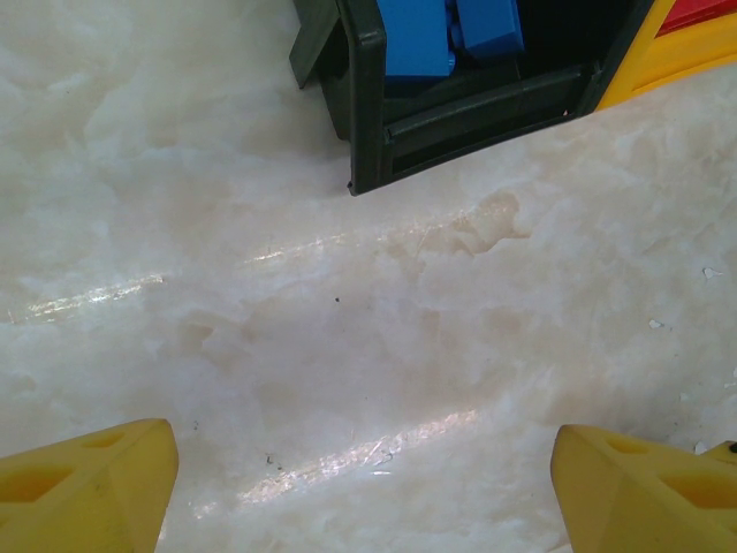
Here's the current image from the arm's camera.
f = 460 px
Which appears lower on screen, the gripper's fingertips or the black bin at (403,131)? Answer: The gripper's fingertips are lower in the image.
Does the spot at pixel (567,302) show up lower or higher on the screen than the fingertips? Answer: In the image, the spot at pixel (567,302) appears higher than the fingertips.
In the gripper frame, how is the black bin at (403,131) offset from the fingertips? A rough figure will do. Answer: Move 1 cm right, 5 cm up and 10 cm forward.
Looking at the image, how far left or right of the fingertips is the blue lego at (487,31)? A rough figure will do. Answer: Just about 5 cm right.
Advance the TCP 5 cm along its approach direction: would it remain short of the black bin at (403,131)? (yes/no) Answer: Yes.
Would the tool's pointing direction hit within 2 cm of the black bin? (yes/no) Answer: No.
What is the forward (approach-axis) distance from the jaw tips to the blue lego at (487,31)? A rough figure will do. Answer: Roughly 13 cm.
